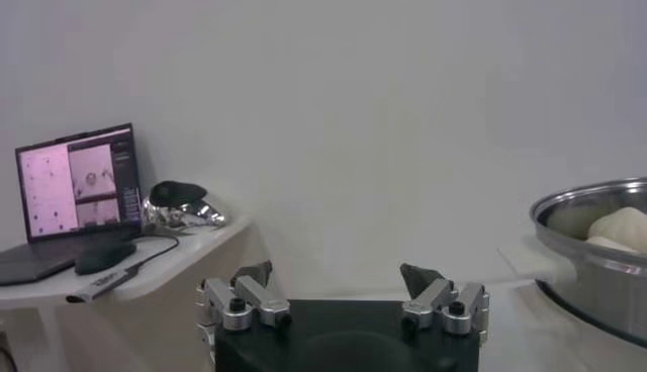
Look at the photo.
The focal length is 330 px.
Find the laptop and give the pixel.
Answer:
<77, 191>
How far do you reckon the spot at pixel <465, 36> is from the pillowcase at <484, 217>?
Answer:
The camera can't see the pillowcase from here.
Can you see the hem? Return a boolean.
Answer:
False
